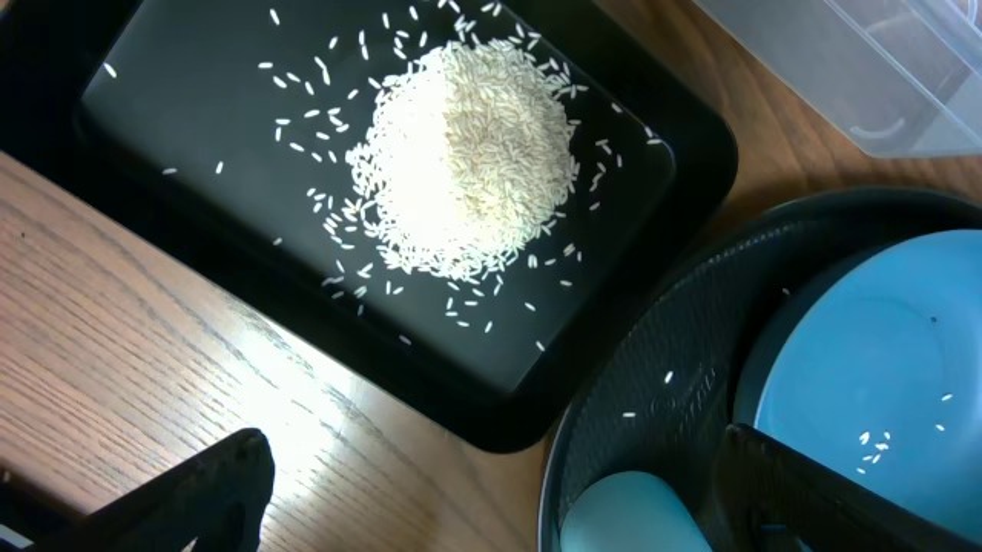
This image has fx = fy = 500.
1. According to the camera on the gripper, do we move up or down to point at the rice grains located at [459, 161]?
up
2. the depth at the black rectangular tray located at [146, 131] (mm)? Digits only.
225
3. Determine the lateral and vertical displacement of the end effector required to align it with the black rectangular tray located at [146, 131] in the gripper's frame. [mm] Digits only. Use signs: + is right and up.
(-159, +33)
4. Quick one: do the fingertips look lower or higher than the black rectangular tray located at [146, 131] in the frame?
lower
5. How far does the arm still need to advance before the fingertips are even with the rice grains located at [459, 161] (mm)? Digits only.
174
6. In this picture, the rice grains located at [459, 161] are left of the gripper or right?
left
